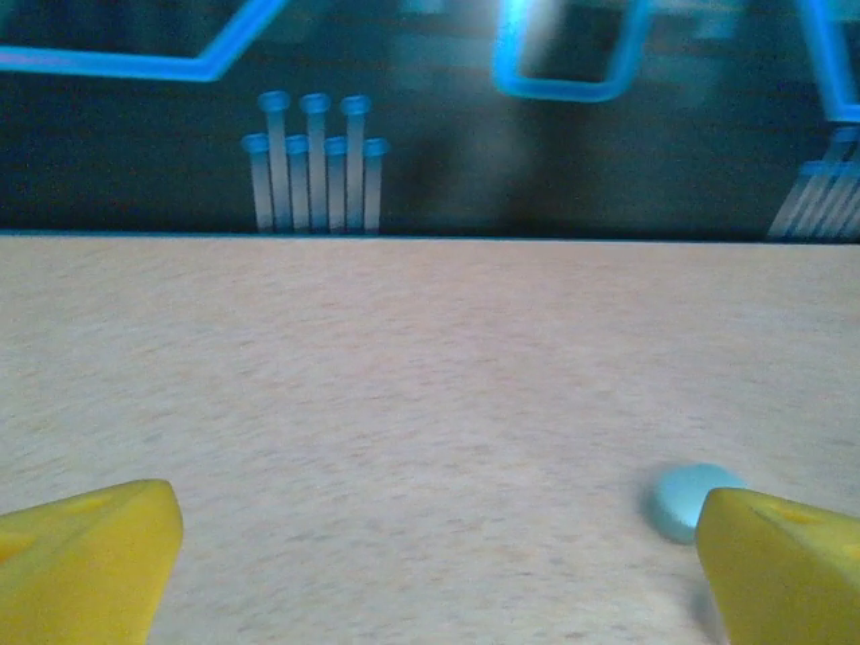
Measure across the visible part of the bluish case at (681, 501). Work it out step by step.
Physical span ≈ 5.6 cm
Opposite edges: (656, 530), (715, 465)
Apparent span = √((715 - 656)² + (530 - 465)²) = 88 px
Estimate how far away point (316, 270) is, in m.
0.49
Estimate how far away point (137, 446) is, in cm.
32.4
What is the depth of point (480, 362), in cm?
41.4
